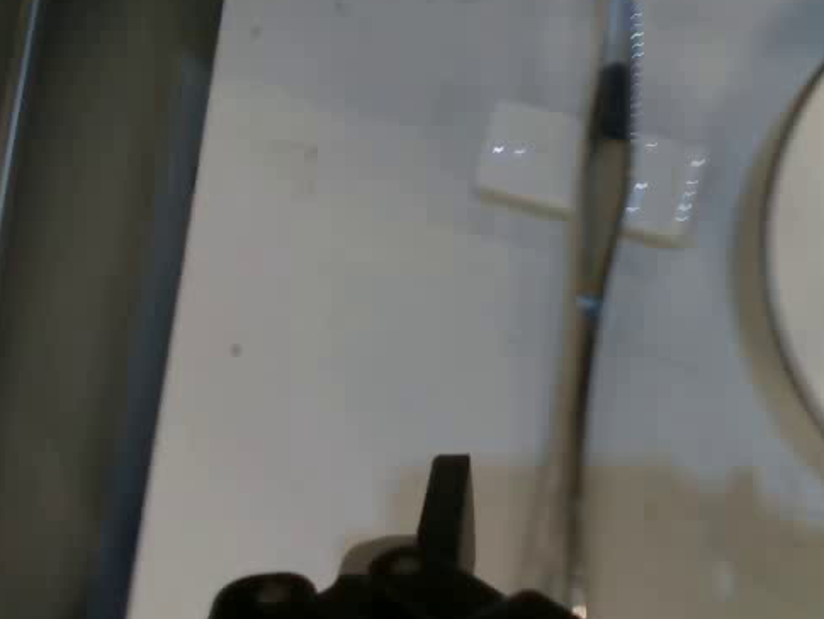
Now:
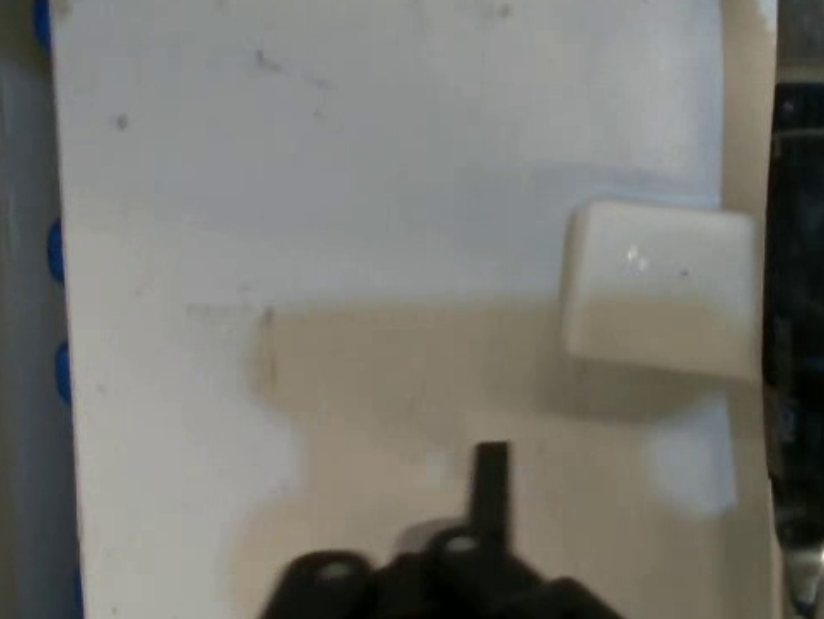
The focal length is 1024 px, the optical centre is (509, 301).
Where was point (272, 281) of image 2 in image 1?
[319, 130]
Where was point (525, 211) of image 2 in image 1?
[467, 108]
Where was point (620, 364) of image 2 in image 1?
[505, 203]
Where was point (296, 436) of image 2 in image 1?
[316, 221]
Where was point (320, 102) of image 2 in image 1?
[365, 33]
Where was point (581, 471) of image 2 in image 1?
[472, 263]
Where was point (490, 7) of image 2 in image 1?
out of view
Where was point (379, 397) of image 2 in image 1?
[366, 204]
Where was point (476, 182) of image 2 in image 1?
[442, 88]
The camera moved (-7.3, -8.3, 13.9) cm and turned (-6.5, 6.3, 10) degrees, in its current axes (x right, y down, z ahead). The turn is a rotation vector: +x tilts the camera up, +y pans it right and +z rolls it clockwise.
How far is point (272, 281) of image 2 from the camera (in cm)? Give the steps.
In image 1: (319, 130)
Lens distortion: small
Corrected for the turn = (319, 130) rotated by (6.5, -6.3, -10) degrees = (155, 50)
Disparity in y = 50 - 281 = -231 px
Pixels from centre = 50 - 301 = -251 px
Depth = (focal length × move down - pixels from centre × move ahead) / disparity = (1024 × (-8.3) - (-251) × 13.9) / (-231) = (-8499.2 - (-3488.9)) / (-231) = -5010.3 / (-231) = 21.7 cm
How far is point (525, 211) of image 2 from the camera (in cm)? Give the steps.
In image 1: (467, 108)
Lens distortion: small
Corrected for the turn = (467, 108) rotated by (6.5, -6.3, -10) degrees = (306, 3)
Disparity in x = 306 - 525 = -219 px
Pixels from centre = 306 - 509 = -203 px
Depth = (focal length × move right - pixels from centre × move ahead) / disparity = (1024 × (-7.3) - (-203) × 13.9) / (-219) = (-7475.2 - (-2821.7)) / (-219) = -4653.5 / (-219) = 21.2 cm
